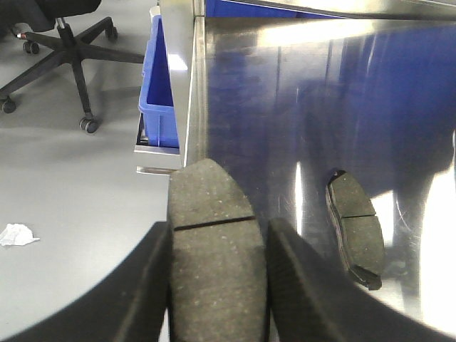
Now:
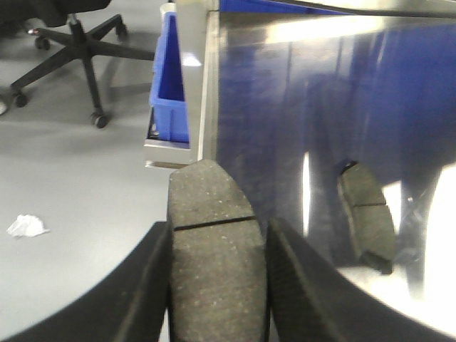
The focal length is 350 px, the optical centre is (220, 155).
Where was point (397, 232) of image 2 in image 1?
[385, 244]
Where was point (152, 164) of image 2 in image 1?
[143, 170]
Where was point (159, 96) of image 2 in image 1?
[148, 101]
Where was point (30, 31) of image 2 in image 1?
[18, 35]
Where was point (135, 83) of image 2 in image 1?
[126, 87]
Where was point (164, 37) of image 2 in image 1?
[153, 41]
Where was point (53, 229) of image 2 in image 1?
[43, 238]
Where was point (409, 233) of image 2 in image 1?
[398, 245]
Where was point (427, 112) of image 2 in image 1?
[417, 118]
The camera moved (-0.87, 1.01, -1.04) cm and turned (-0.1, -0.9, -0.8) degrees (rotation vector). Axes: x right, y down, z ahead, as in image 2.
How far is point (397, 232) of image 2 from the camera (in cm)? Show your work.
Same point in image 1: (385, 244)
Lens distortion: small
Corrected for the turn = (385, 244) rotated by (0.1, 0.9, 0.8) degrees = (390, 246)
Disparity in y = 246 - 232 = 14 px
Pixels from centre = 246 - 155 = 91 px
Depth = (focal length * move down - pixels from centre * move ahead) / disparity = (350 * 1.01 - 91 * (-1.04)) / 14 = (353.5 - (-94.64)) / 14 = 448.14 / 14 = 32.0 cm
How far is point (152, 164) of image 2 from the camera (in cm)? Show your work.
Same point in image 1: (143, 170)
Lens distortion: small
Corrected for the turn = (143, 170) rotated by (0.1, 0.9, 0.8) degrees = (149, 168)
Disparity in y = 168 - 164 = 4 px, too small to triangulate
Depth ≈ 98.4 cm
